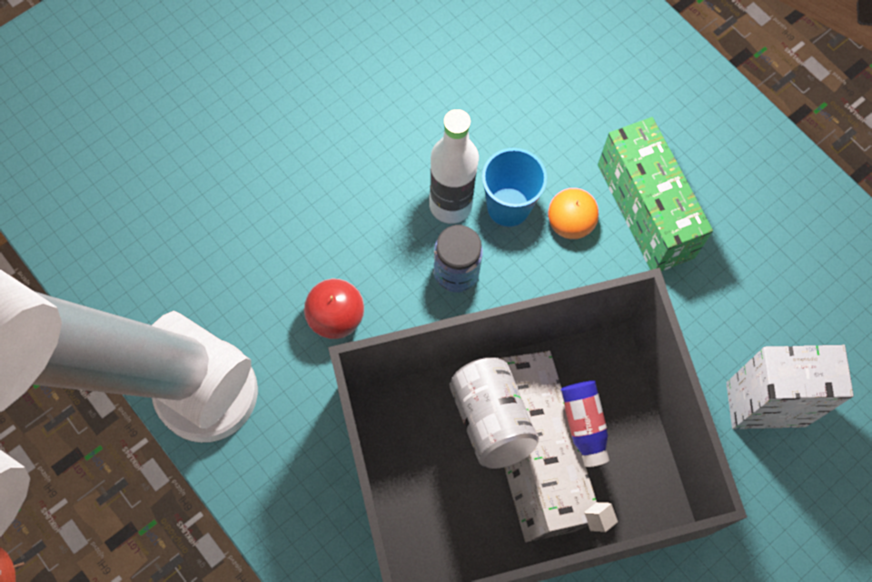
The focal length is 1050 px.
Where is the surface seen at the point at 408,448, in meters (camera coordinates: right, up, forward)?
(-0.035, -0.200, 1.335)

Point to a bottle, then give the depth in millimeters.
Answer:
(586, 422), 1242 millimeters

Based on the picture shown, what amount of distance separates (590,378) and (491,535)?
0.240 metres

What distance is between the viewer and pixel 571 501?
4.074 feet

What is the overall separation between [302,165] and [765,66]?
1.556 meters

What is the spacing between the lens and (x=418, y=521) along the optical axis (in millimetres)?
1304

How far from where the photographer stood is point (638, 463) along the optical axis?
1333 millimetres

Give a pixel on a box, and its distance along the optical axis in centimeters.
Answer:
[788,386], 120.8 centimeters

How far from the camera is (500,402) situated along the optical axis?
3.939 feet

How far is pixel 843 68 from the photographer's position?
2.604 meters

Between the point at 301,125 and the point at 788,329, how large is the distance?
0.725 meters

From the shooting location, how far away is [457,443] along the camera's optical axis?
1.338 metres

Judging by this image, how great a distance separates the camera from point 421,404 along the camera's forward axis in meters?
1.354

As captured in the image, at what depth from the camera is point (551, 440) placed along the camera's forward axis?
126.5cm

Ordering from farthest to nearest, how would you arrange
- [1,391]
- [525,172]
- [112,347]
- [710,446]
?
[525,172] > [710,446] > [112,347] > [1,391]

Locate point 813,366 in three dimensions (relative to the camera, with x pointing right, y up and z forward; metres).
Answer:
(0.436, -0.087, 1.217)

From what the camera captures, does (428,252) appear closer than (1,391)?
No

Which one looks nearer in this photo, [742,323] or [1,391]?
[1,391]

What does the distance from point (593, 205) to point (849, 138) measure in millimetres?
1408
